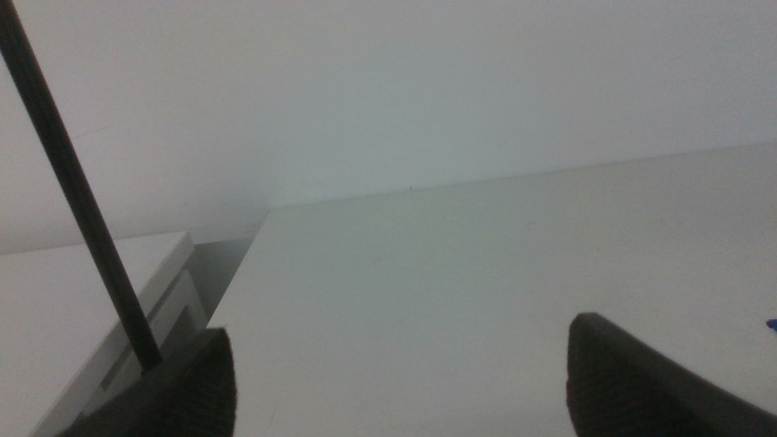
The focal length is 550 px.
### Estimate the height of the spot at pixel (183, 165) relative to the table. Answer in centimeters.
7.1 cm

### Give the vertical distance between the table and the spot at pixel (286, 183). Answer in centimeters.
3.1 cm

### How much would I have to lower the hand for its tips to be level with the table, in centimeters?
16.8 cm

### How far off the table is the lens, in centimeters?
24.7 cm

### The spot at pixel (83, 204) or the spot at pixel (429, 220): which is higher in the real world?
The spot at pixel (83, 204)

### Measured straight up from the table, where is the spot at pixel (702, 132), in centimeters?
2.4 cm

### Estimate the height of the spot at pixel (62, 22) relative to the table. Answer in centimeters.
24.3 cm

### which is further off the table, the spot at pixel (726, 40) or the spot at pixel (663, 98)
The spot at pixel (726, 40)

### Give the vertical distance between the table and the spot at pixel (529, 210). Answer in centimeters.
0.0 cm

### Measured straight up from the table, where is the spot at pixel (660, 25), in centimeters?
14.4 cm

